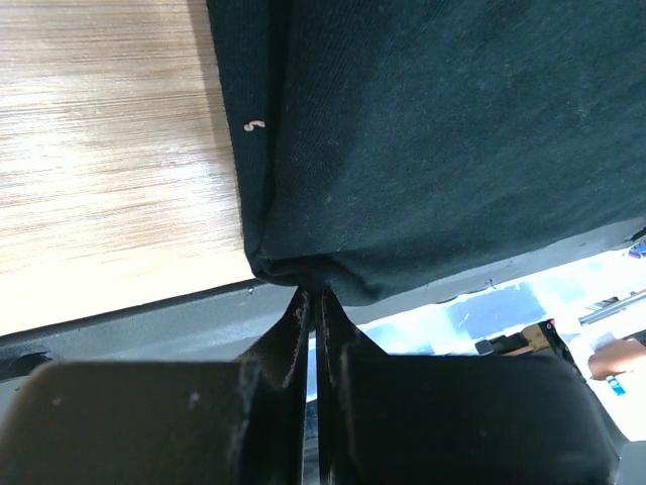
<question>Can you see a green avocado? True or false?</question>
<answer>False.</answer>
<question>Which one's further back, the surface at (404, 166) or the surface at (218, 49)?</question>
<answer>The surface at (404, 166).</answer>
<question>Find the cloth. Give the pixel, then the depth in centimetres. It may not be in the frame, in which case answer "NOT_FOUND".</question>
<answer>(424, 141), 11.1 cm</answer>
